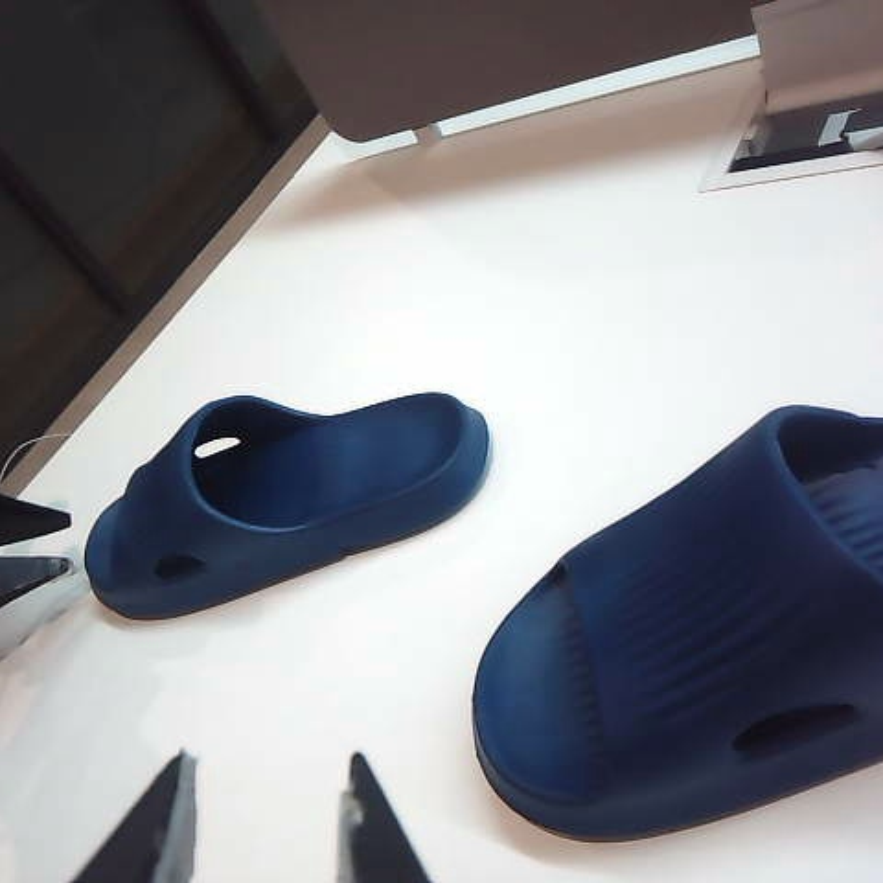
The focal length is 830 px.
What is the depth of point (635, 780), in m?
0.269
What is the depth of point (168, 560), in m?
0.483
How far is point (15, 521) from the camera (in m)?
0.525
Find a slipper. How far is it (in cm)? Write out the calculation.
Position in the image: (716, 657)
Endpoints: (699, 470), (699, 821)
Size in the image = 821 - 470 = 351 px
Actual size ≈ 11.6 cm
Distance = focal length · actual size / size in the image = 830 · 11.6 / 351 = 27.4 cm
